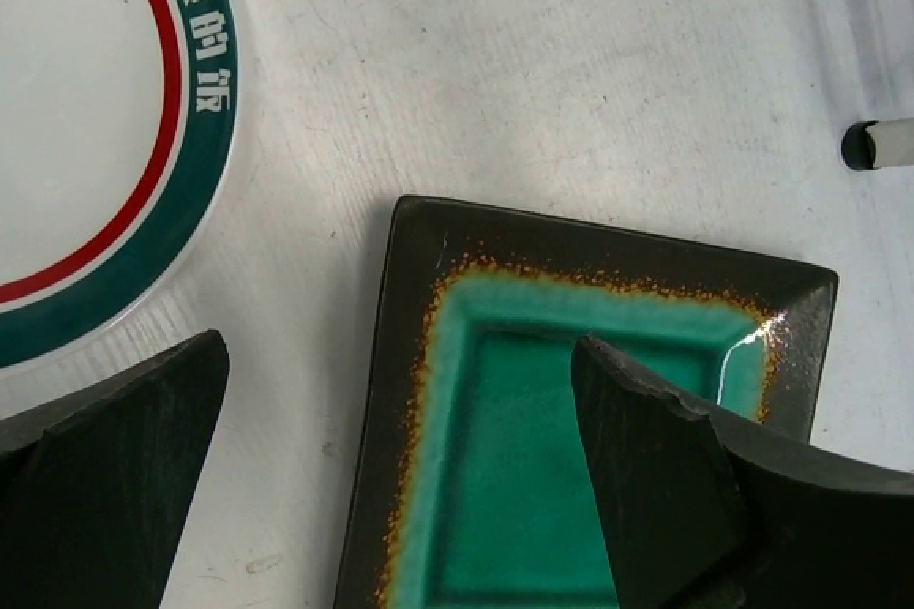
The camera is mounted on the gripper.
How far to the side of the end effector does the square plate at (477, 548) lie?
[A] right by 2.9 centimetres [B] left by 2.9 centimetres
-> [A]
